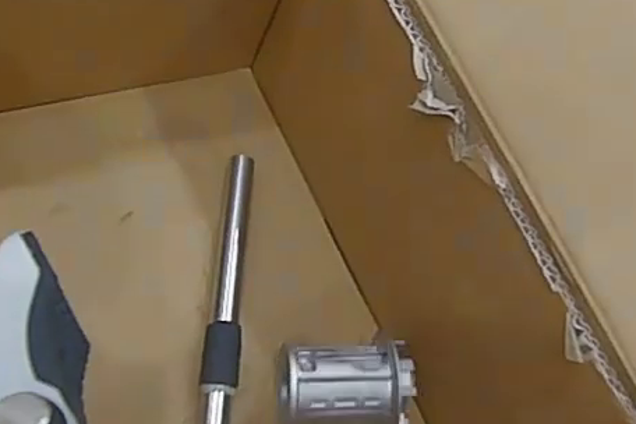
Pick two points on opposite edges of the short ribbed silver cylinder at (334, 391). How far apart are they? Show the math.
Actual size ~ 6.9 cm
Endpoints: (278, 391), (416, 391)
Size in the image = 416 - 278 = 138 px
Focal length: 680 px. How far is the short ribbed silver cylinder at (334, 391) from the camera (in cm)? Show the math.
Distance from the camera = focal length * actual size / size in the image = 680 * 6.9 / 138 = 34.0 cm
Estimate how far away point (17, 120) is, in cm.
35.4
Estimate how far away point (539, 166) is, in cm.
28.4
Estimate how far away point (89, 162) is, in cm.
36.3
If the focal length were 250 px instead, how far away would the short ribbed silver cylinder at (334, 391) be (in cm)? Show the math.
Distance from the camera = focal length * actual size / size in the image = 250 * 6.9 / 138 = 12.5 cm
